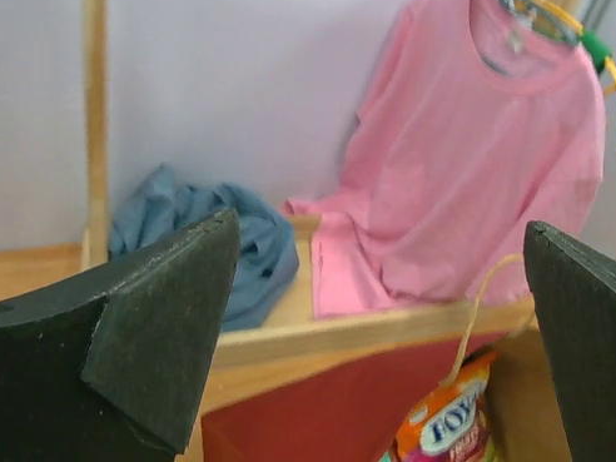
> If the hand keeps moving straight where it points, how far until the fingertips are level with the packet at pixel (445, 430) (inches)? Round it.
1
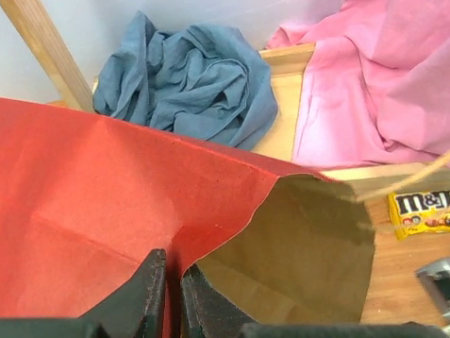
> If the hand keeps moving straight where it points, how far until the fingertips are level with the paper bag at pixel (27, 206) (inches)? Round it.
2
